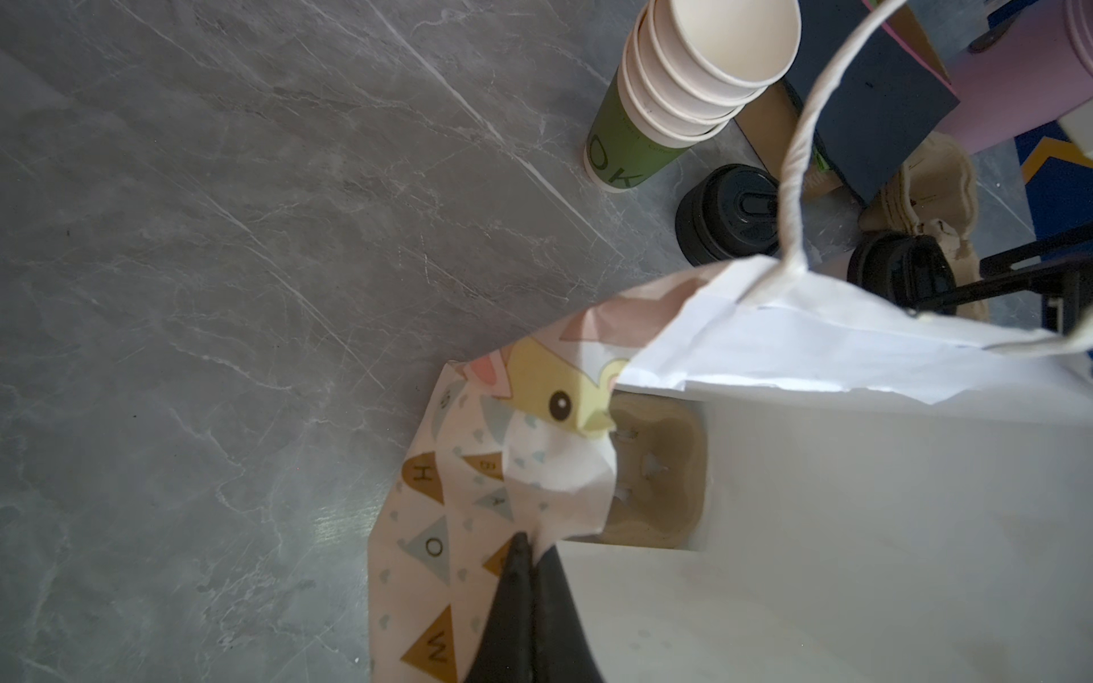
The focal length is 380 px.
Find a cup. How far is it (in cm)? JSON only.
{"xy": [730, 44], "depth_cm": 21.9}
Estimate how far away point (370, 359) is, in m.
0.30
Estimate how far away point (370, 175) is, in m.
0.32
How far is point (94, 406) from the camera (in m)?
0.26
